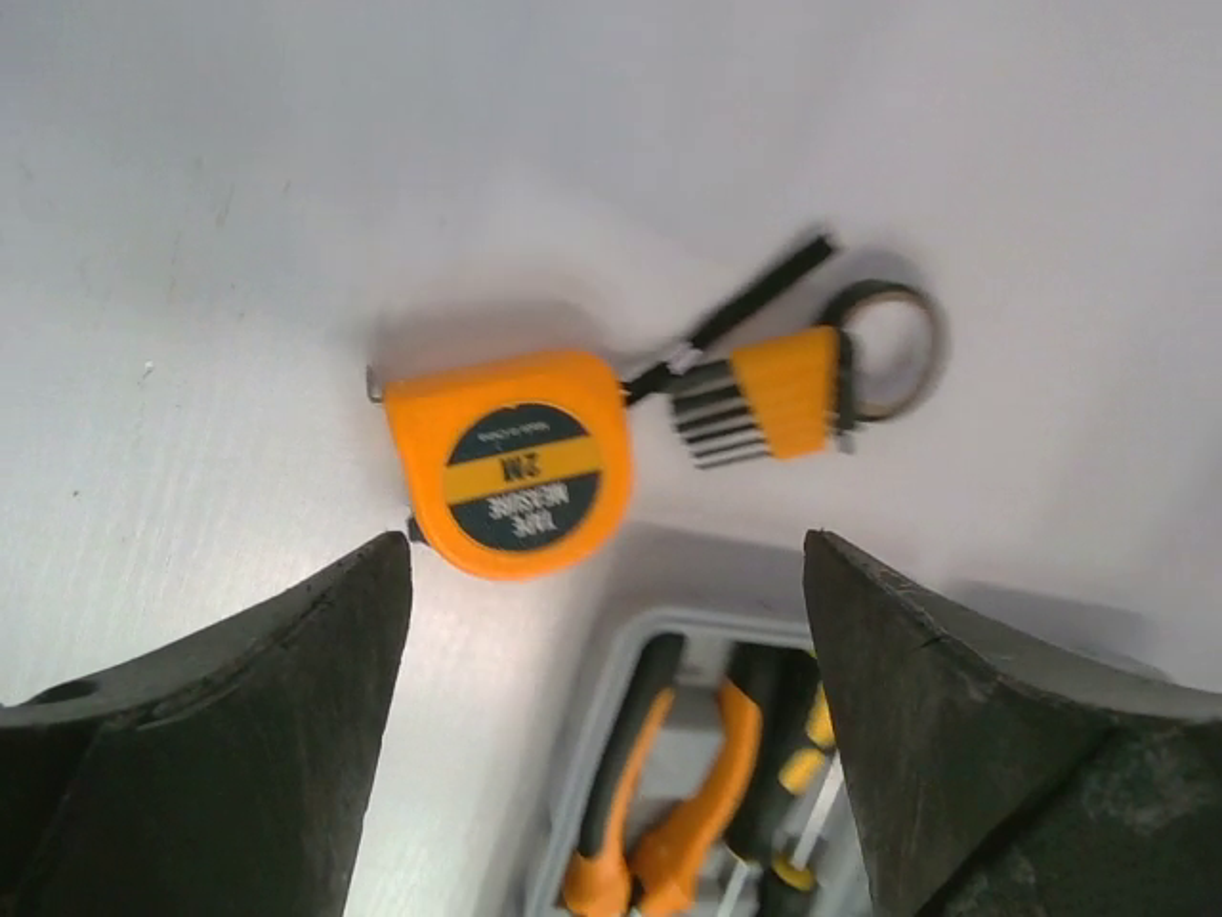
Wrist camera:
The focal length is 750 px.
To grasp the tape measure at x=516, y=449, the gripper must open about 5.6 cm.
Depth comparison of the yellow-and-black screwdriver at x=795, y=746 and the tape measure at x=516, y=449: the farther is the yellow-and-black screwdriver.
